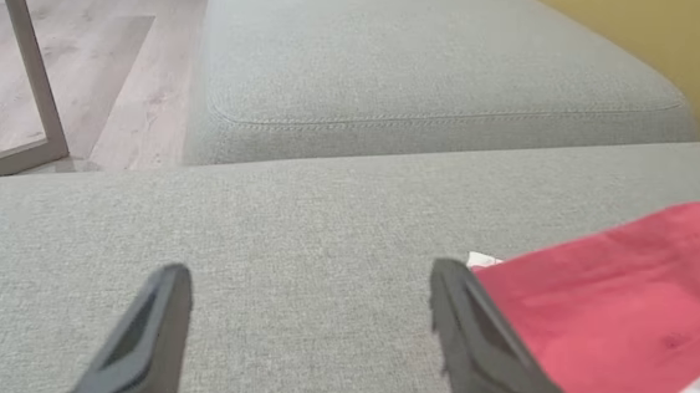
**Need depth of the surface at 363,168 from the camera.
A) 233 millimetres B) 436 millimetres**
B) 436 millimetres

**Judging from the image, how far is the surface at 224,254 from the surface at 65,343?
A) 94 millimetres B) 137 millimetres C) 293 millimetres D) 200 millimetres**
A) 94 millimetres

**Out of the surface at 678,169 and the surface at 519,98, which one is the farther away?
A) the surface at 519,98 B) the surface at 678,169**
A) the surface at 519,98

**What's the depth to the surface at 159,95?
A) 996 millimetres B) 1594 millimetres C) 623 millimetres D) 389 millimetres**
B) 1594 millimetres

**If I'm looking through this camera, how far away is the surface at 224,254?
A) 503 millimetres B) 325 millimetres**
B) 325 millimetres

